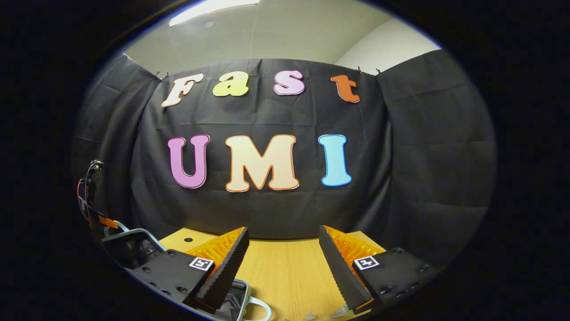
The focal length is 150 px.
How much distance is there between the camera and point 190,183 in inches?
23.79

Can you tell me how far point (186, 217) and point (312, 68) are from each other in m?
1.329

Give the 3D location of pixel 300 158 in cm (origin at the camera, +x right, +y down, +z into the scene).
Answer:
(7.6, -2.9, 69.8)

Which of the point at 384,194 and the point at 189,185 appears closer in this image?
the point at 189,185

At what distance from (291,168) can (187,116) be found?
0.683 m

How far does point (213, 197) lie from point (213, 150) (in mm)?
265

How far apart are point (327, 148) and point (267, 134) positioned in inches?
12.39

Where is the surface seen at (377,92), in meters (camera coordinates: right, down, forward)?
(0.705, -0.623, 0.778)

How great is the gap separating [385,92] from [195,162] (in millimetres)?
1374

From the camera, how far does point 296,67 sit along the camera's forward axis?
0.745 metres

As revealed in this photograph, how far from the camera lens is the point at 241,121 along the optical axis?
26.50 inches

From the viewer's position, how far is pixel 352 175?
27.81 inches

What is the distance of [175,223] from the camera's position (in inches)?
23.55

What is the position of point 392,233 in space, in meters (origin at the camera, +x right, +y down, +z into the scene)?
(0.726, 0.533, 0.636)

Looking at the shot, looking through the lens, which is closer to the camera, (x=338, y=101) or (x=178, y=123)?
(x=178, y=123)

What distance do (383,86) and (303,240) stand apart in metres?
1.346

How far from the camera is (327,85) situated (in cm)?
75.2

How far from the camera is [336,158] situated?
70.8 centimetres

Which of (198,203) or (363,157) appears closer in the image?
(198,203)

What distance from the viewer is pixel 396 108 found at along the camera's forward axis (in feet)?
2.261

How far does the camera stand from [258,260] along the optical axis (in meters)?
0.477
